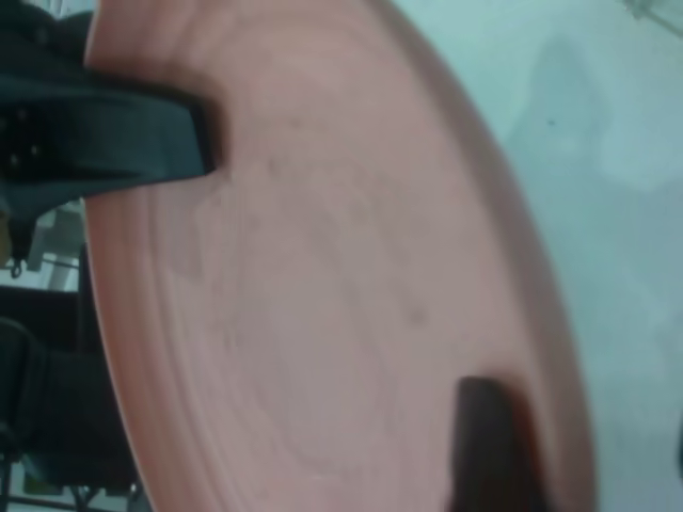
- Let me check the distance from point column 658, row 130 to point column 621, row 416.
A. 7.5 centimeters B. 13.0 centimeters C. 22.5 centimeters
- B
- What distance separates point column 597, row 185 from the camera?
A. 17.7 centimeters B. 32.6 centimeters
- B
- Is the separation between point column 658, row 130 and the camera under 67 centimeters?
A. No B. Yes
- B
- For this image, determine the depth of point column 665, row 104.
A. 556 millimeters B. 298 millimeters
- B
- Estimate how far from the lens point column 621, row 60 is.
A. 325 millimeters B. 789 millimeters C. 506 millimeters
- A
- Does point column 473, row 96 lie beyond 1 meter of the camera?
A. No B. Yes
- A
